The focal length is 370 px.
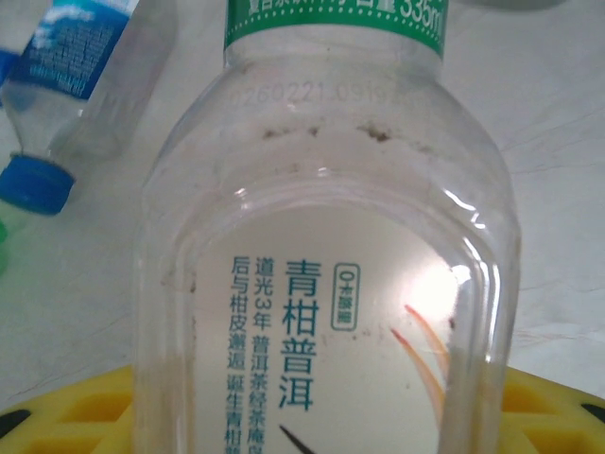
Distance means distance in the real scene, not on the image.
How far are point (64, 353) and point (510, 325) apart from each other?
26.5cm

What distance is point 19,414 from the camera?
0.200 feet

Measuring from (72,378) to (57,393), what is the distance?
15.9 centimetres

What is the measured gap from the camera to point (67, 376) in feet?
0.648

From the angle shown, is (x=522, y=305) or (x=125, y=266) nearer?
(x=125, y=266)

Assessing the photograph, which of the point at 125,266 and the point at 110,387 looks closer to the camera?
the point at 110,387

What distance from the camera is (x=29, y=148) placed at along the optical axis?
18.9cm

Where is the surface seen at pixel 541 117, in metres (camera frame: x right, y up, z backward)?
(0.190, 0.086, -0.287)

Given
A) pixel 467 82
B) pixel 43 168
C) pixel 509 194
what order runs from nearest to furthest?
pixel 43 168 < pixel 509 194 < pixel 467 82

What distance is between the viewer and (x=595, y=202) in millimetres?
271

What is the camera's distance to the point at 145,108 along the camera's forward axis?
0.246 meters

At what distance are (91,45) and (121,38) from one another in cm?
1.8

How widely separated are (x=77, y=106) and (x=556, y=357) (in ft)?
1.034

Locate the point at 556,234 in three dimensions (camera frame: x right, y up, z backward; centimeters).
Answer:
(18.3, -0.4, -26.0)

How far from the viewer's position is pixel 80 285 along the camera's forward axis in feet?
0.692

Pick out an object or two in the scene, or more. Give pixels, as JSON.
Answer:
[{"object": "bottle", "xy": [326, 285]}]

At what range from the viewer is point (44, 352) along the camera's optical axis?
0.199 meters

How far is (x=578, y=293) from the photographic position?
9.80 inches
